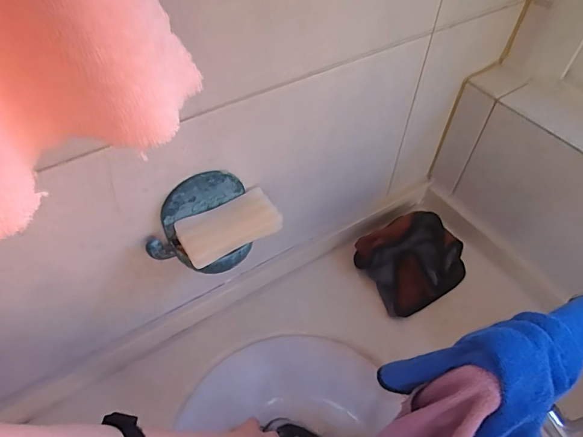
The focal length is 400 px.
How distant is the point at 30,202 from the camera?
7.40 inches

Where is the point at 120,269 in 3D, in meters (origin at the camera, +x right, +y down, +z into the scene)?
(-0.180, 0.053, 0.418)

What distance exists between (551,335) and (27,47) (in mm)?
321

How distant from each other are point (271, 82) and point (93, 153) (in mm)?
163

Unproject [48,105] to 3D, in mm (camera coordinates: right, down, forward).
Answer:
(-109, -51, 179)

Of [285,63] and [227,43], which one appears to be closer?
[227,43]

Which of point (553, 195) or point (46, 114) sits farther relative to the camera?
point (553, 195)

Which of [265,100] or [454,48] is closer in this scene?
[265,100]

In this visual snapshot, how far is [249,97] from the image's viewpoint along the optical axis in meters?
0.358

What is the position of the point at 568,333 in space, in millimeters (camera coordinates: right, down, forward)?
(179, 74, 257)

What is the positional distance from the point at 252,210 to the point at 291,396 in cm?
31.4

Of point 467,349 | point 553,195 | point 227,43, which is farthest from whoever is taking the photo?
point 553,195

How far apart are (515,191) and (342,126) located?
0.278 m

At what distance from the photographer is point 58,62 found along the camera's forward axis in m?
0.163

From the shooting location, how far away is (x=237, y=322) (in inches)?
21.76

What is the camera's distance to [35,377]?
1.471 feet

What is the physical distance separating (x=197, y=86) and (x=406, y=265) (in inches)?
17.49

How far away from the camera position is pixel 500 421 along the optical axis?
248 mm

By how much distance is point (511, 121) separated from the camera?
502mm

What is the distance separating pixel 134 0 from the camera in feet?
0.531

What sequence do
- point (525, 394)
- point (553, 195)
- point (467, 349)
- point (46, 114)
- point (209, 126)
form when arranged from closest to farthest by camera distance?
point (46, 114) → point (525, 394) → point (467, 349) → point (209, 126) → point (553, 195)

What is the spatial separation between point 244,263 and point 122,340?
180mm

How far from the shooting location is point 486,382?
24.5 cm
